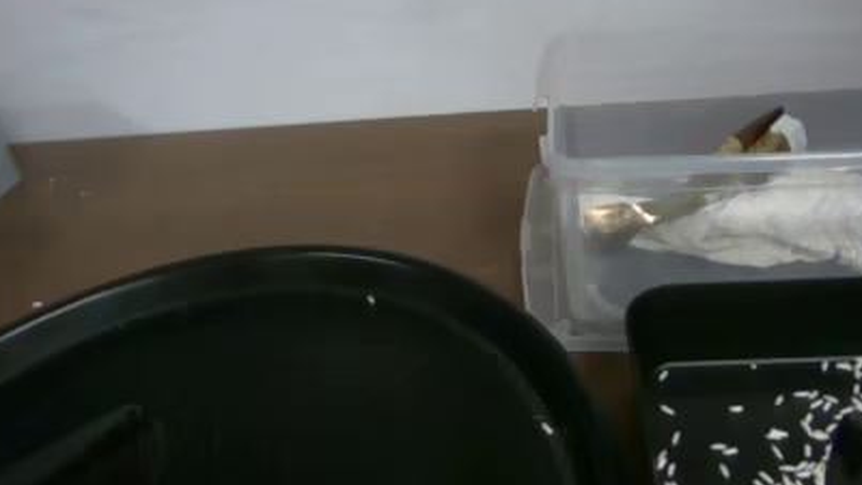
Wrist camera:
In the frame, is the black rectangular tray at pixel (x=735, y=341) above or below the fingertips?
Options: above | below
above

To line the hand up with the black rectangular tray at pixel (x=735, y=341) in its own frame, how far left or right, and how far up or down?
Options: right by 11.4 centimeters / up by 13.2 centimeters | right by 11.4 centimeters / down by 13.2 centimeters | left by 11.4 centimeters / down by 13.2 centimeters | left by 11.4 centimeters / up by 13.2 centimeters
right by 11.4 centimeters / down by 13.2 centimeters

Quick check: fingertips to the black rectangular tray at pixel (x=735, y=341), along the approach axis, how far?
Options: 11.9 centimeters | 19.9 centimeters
19.9 centimeters

